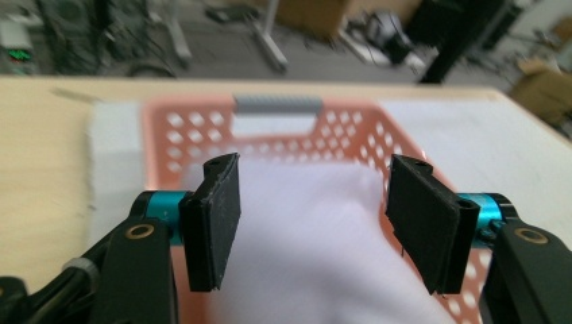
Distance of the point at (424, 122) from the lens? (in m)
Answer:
Roughly 0.471 m.
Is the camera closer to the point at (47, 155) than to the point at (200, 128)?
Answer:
No.
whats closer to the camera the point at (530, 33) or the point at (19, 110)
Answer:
The point at (19, 110).
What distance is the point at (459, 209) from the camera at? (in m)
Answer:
Roughly 0.068 m.
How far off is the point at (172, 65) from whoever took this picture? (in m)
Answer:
Roughly 1.519 m.
